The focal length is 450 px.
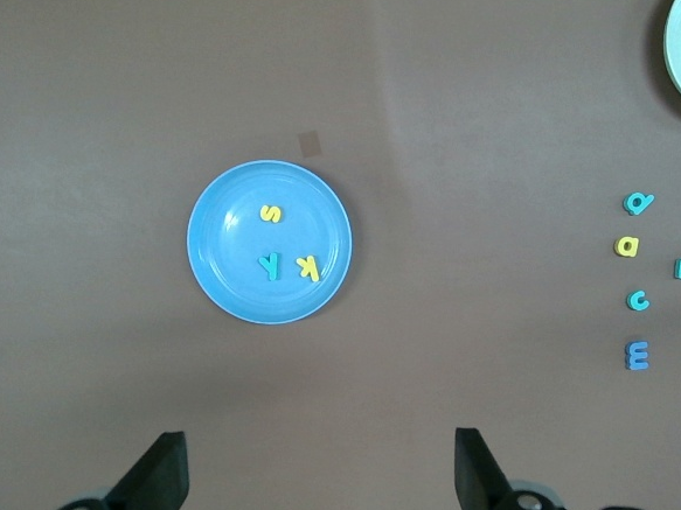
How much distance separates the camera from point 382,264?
571mm

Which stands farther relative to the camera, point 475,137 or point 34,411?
point 34,411

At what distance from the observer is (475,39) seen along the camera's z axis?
1.792 ft

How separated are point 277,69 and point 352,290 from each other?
285 mm

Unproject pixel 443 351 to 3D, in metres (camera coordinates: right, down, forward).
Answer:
(0.133, 0.125, 0.578)

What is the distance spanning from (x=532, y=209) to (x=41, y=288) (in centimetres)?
63.0

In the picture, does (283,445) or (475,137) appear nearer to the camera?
(475,137)

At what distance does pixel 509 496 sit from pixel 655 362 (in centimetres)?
60.2

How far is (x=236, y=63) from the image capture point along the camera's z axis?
55.4 cm

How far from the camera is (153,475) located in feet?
0.406

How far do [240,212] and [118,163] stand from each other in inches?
6.41

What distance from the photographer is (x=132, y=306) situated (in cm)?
58.1

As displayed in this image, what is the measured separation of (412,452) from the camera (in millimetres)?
589

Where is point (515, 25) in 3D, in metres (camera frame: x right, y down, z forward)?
(0.211, -0.277, 0.544)

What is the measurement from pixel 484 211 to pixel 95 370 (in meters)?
0.540

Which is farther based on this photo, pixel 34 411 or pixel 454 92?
pixel 34 411

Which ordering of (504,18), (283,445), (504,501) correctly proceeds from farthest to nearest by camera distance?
(283,445) > (504,18) > (504,501)

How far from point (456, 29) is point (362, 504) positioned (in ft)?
2.034

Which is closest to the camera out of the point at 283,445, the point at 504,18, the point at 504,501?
the point at 504,501

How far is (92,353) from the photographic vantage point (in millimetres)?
587

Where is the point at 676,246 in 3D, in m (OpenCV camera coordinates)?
(0.428, -0.010, 0.560)

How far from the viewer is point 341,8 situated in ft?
1.793

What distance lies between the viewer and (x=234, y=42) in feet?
1.812
